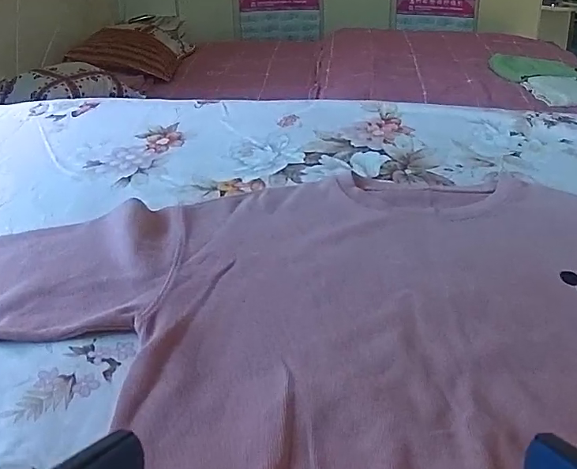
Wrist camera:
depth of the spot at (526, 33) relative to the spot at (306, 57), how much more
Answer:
0.58 m
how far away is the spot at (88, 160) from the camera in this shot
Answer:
0.74 m
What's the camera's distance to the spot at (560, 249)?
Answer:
0.53 m
